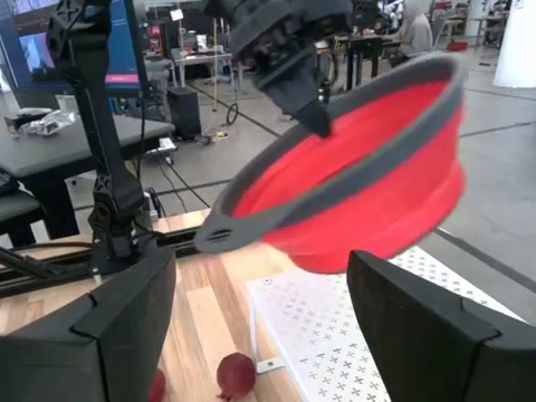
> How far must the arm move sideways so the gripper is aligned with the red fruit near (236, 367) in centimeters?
left by 0.1 centimetres
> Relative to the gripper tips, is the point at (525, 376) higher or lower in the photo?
lower
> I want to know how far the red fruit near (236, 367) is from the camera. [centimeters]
42.1 centimetres
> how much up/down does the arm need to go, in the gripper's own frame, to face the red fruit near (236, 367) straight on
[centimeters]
down by 27.5 centimetres
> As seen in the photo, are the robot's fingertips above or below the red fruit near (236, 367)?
above
